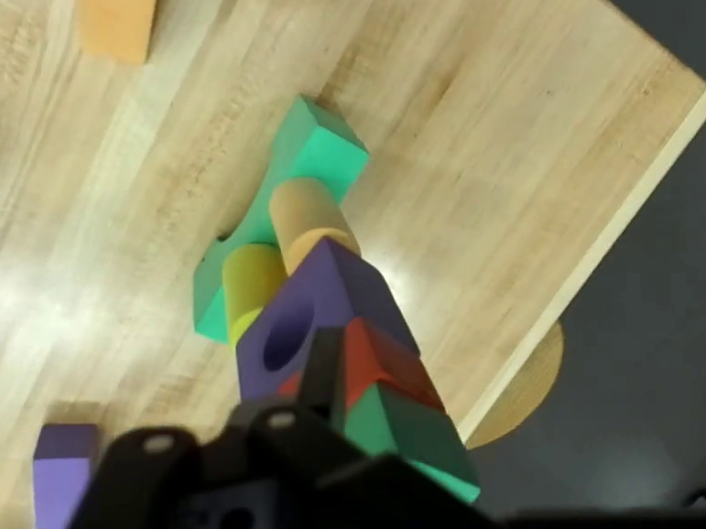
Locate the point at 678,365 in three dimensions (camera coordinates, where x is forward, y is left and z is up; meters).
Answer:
(2.228, -1.121, -0.349)

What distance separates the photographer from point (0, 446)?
522mm

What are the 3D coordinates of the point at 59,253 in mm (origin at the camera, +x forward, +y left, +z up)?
(466, 194, 7)

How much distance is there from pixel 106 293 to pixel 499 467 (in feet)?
6.548

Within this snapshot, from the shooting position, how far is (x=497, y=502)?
7.622 feet

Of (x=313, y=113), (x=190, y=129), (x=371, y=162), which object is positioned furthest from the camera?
(x=371, y=162)

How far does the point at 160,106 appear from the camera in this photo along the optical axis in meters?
0.438

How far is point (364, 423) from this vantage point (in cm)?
22.0

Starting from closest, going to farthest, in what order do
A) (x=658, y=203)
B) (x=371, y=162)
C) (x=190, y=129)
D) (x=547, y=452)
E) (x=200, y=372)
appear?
1. (x=190, y=129)
2. (x=371, y=162)
3. (x=200, y=372)
4. (x=658, y=203)
5. (x=547, y=452)

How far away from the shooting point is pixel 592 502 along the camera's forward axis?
2.458 meters

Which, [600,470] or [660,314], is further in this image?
[600,470]

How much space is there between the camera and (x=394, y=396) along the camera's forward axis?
227 mm

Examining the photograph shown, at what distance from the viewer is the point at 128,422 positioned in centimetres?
53.6

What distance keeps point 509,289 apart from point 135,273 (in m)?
0.297

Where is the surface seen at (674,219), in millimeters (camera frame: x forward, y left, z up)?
(1930, -954, 135)

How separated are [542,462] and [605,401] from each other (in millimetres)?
308

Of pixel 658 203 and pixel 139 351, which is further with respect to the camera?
pixel 658 203

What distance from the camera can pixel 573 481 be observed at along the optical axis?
237.3 centimetres

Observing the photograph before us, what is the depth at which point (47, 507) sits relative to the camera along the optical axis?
507 millimetres

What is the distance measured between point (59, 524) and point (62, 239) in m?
0.220

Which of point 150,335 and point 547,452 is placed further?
point 547,452

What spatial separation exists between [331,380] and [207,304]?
306 mm

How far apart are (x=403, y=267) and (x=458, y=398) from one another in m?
0.156
